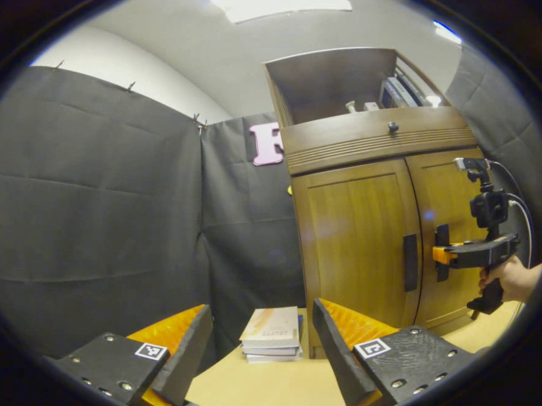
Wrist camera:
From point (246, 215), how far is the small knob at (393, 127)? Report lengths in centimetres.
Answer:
They're about 81.3 centimetres apart.
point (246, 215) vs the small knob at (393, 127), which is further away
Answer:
I'd go with point (246, 215).
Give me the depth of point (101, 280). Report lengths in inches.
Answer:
Depth: 19.4 inches.
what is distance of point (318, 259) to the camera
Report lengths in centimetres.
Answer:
Point (318, 259) sits about 37.9 centimetres away.
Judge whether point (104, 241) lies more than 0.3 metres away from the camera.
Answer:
yes
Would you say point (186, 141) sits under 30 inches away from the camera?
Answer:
no
